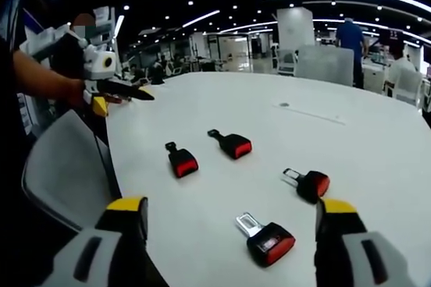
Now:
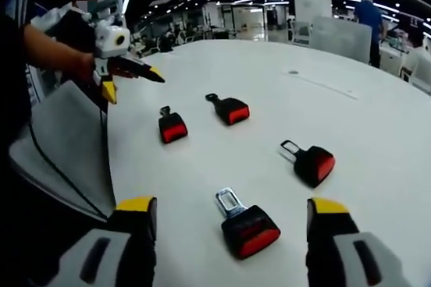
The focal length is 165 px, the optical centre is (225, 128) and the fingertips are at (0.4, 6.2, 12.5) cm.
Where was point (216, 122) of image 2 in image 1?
[222, 156]
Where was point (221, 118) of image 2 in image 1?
[226, 152]
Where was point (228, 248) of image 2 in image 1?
[253, 259]
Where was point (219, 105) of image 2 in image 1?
[222, 141]
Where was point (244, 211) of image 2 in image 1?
[263, 228]
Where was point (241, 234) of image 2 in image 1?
[264, 246]
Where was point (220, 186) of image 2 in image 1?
[238, 212]
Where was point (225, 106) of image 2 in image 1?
[229, 141]
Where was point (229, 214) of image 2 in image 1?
[250, 232]
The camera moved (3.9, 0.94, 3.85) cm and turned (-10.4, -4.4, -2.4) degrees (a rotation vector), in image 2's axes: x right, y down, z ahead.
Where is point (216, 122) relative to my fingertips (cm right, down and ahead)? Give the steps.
Same point in image 1: (222, 156)
Lens distortion: small
With the camera's turn undone = (222, 156) rotated by (10.4, 4.4, 2.4) degrees = (234, 126)
Disparity in x = 234 − 216 = 18 px
Pixels from centre = 234 − 225 = 9 px
Depth = (focal length × move right − pixels from centre × move ahead) / disparity = (165 × 3.9 − 9 × 3.85) / 18 = (643.5 − 34.65) / 18 = 608.85 / 18 = 33.8 cm
Right of the camera ≈ -1.7 cm
Down from the camera ≈ -1.3 cm
From the fingertips = (right, down, depth) − fingertips = (-1.7, -1.3, 33.8) − (0.4, 6.2, 12.5) = (-2.1, -7.5, 21.3) cm
Between the fingers? no
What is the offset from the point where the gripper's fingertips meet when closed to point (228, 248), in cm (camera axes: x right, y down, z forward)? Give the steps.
Same point in image 1: (253, 259)
Lens distortion: too large to triangulate
Depth ≈ 14.3 cm
Right of the camera ≈ 0.3 cm
Down from the camera ≈ 12.9 cm
From the fingertips = (right, down, depth) − fingertips = (0.3, 12.9, 14.3) − (0.4, 6.2, 12.5) = (-0.1, 6.7, 1.8) cm
Between the fingers? no
